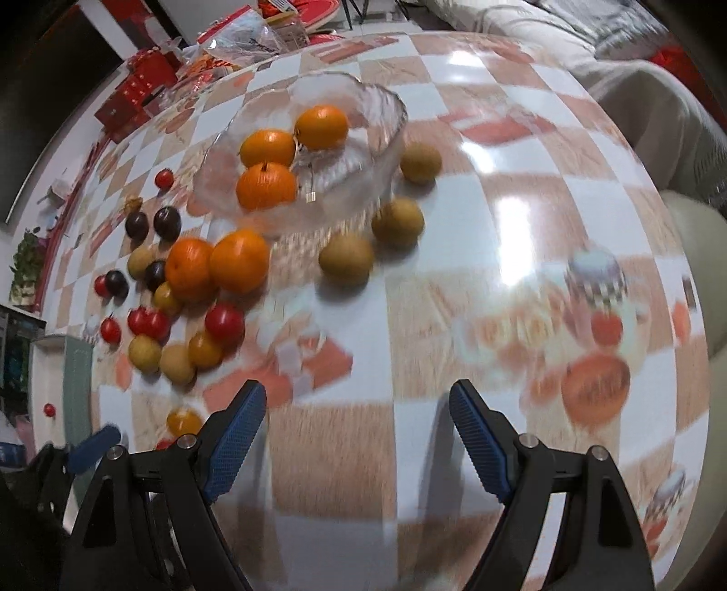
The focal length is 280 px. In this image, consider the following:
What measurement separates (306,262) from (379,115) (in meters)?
0.11

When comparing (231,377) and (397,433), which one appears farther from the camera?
(231,377)

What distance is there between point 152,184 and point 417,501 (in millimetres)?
367

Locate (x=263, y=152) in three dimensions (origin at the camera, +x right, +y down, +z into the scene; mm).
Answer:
(-59, -100, 150)

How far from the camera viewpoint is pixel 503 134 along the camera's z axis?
0.508ft

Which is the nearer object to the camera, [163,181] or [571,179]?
[571,179]

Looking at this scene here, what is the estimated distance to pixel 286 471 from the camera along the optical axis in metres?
0.13

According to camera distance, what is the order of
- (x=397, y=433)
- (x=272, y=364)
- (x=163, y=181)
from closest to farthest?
(x=397, y=433)
(x=272, y=364)
(x=163, y=181)

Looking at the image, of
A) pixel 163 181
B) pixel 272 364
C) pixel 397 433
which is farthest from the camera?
pixel 163 181

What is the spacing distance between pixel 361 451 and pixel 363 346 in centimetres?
5.2

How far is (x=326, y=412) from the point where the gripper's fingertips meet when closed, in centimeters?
2.1

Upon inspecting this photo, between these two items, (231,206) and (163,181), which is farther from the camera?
(163,181)

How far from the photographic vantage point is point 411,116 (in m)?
0.17

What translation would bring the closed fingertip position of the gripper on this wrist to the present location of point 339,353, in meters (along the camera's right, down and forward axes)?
(-0.010, -0.015, 0.009)

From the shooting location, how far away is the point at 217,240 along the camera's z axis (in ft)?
0.58

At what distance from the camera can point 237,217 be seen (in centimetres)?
11.9

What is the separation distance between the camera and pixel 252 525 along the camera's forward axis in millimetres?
118

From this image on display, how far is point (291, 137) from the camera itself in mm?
157

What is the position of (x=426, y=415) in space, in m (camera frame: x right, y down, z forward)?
(0.033, 0.049, 0.122)

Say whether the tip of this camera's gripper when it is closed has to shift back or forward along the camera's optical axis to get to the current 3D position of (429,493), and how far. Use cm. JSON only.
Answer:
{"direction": "back", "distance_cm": 1.9}

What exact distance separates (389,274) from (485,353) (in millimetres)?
63

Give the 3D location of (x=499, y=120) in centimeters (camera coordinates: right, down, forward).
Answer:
(11.1, -14.8, 15.9)

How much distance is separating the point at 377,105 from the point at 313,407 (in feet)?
0.59

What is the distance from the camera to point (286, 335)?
0.15m

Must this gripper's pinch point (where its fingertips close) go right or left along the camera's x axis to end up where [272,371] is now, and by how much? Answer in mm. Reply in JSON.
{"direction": "left", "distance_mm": 46}

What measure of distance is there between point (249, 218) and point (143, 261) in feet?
0.40

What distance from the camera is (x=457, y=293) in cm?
13.4
